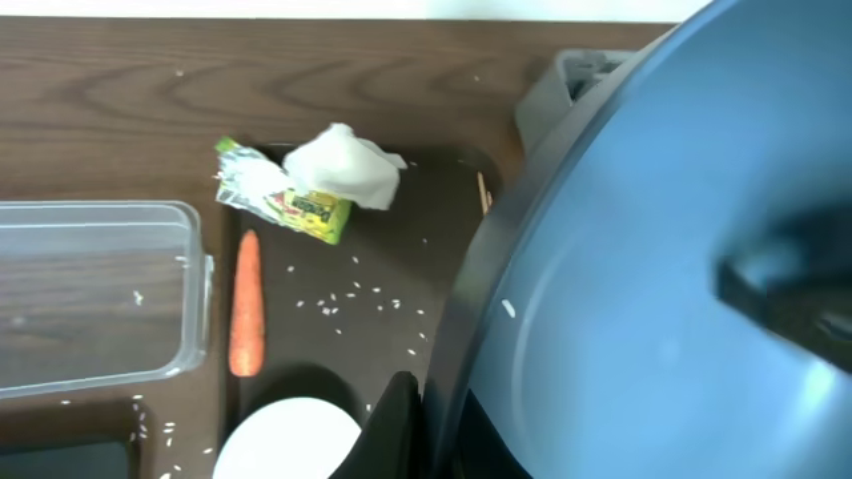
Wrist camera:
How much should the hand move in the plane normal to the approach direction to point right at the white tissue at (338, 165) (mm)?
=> Left 93 millimeters, down 55 millimeters.
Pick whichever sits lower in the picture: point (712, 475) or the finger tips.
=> Point (712, 475).
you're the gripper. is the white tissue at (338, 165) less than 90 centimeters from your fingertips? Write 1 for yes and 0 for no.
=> 1
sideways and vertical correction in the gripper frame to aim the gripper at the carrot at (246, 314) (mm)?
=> Left 161 millimeters, down 156 millimeters.
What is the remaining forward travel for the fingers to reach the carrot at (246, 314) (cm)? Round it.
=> About 24 centimeters.
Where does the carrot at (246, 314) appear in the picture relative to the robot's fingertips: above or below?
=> Above.
